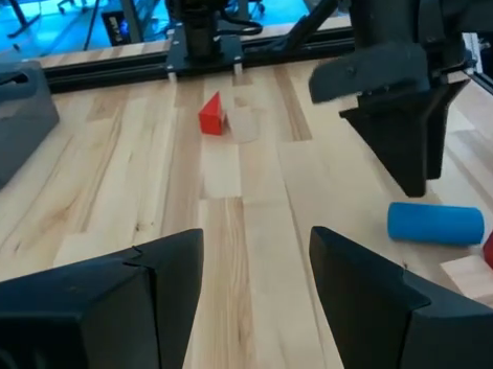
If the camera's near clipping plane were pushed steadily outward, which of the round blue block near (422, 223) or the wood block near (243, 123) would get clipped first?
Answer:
the round blue block
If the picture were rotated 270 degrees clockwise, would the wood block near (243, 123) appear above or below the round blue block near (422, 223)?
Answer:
below
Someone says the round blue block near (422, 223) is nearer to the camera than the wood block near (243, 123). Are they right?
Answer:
yes
